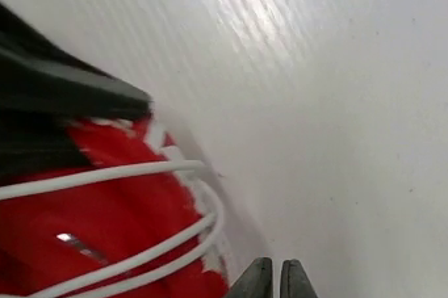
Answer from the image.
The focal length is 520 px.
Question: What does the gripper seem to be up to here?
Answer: can't tell; nothing is clearly being held

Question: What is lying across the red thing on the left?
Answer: a looped white cord

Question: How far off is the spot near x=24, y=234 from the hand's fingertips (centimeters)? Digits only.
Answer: 6.9

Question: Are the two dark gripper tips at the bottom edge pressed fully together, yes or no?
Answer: No

